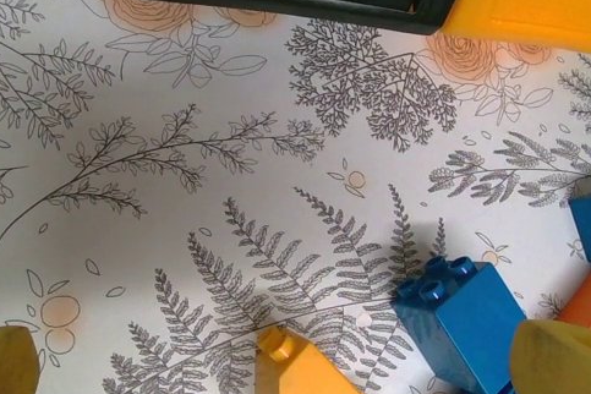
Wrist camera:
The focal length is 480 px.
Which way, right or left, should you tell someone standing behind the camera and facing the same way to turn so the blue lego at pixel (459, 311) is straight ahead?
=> right
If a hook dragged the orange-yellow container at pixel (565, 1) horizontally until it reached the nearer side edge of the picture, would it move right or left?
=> right
